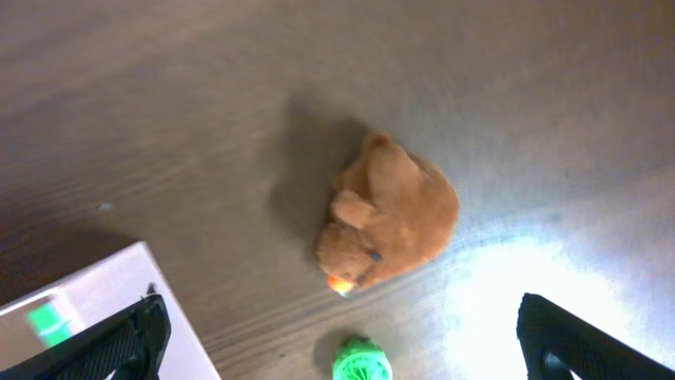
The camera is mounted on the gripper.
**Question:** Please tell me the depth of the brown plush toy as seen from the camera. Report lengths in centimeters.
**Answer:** 22.3

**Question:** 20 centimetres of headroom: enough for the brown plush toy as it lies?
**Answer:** Yes.

